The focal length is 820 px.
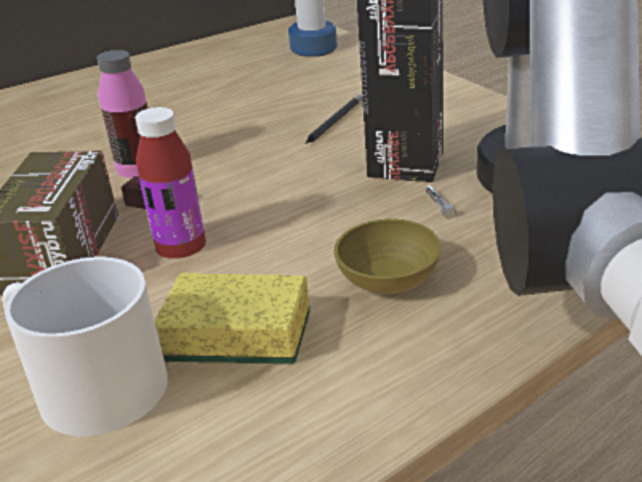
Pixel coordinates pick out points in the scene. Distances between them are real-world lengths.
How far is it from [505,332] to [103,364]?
292mm

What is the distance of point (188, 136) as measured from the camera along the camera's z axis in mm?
972

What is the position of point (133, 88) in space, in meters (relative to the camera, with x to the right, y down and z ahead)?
(-0.185, -0.153, 0.854)

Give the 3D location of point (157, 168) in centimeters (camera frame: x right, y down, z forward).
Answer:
(-13.4, -6.1, 71.2)

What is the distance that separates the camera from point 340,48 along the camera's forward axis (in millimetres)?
1186

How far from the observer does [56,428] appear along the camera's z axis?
0.59m

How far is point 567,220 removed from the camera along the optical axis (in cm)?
52.3

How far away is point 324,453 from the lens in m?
0.55

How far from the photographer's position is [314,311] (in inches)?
26.76

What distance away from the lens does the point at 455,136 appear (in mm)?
925

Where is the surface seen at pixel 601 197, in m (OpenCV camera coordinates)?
(0.185, -0.028, 0.524)

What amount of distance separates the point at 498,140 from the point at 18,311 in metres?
0.48

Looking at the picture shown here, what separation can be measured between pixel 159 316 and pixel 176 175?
14.0 cm

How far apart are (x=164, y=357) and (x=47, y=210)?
0.17 m

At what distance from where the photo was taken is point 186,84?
1.11 metres

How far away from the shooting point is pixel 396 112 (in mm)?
808
